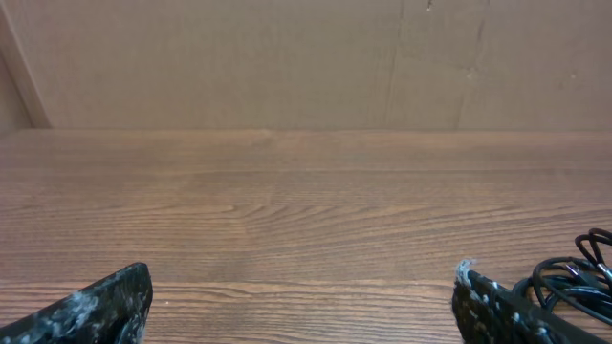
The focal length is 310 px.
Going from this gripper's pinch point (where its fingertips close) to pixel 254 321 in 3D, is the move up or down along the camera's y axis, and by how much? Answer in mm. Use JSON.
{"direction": "down", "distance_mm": 93}

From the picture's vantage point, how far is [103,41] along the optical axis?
0.54m

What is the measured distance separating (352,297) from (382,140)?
1.153ft

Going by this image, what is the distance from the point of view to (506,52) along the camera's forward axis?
55.1cm

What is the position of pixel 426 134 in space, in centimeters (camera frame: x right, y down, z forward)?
(23.2, -7.5, 60.0)

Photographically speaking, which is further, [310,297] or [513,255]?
[513,255]

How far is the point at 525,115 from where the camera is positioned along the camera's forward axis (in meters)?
0.61

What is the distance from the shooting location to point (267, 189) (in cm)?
43.5

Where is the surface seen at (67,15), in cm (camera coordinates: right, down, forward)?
(-40.7, -26.7, 52.2)

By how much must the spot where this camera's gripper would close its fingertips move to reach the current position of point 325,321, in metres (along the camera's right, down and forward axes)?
(0.017, 0.093, 0.169)

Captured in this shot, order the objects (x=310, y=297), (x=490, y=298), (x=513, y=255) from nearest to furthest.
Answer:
(x=490, y=298)
(x=310, y=297)
(x=513, y=255)

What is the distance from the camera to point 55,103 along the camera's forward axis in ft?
1.97

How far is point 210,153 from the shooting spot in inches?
20.86

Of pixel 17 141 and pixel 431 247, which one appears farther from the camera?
pixel 17 141

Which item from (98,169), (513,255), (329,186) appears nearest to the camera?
(513,255)

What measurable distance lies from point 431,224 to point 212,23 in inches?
18.53

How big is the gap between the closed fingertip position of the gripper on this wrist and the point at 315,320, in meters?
0.19

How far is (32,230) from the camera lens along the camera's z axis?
36.0cm

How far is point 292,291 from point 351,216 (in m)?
0.13

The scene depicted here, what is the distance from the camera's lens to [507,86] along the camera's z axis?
22.89 inches

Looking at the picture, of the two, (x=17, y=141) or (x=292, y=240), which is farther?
(x=17, y=141)

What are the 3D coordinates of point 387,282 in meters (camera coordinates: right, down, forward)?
(0.078, 0.106, 0.299)

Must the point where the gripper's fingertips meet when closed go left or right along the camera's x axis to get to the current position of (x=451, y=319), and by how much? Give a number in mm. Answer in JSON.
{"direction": "right", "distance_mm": 126}

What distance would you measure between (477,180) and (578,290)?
20.8 centimetres

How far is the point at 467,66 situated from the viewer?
0.56 metres

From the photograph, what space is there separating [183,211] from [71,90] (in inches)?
16.08

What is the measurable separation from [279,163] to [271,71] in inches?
7.33
